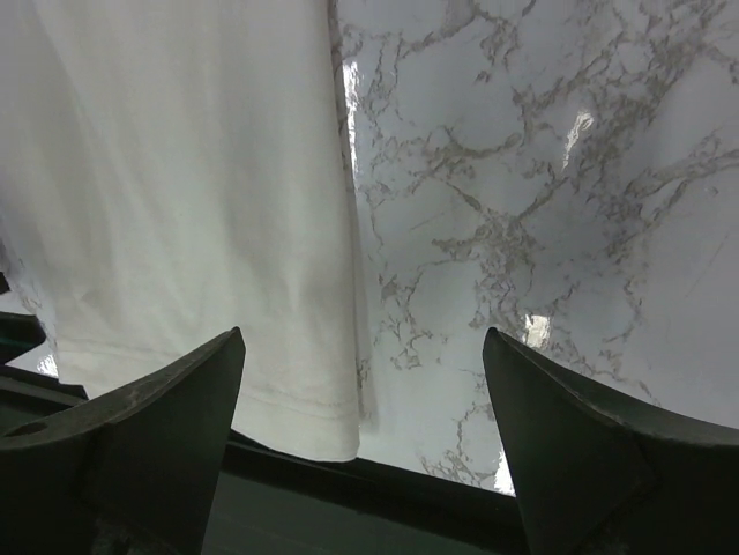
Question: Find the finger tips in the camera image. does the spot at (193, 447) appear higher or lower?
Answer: Lower

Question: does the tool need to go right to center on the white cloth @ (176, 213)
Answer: No

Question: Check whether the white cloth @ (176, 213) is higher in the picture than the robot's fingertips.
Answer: Yes

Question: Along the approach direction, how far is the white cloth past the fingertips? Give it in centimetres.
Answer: Approximately 6.3 cm

